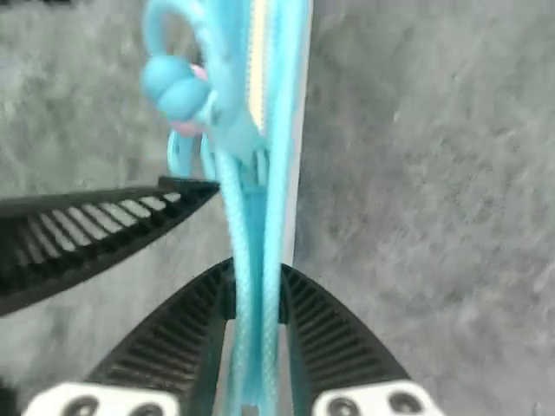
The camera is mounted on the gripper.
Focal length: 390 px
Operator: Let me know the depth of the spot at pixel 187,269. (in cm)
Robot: 21.5 cm.
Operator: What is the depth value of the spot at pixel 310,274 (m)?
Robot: 0.219 m.
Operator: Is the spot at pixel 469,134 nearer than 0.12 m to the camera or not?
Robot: No.
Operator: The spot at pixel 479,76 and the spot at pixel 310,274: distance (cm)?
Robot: 13.4 cm.
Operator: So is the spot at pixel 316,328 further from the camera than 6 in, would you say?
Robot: No.
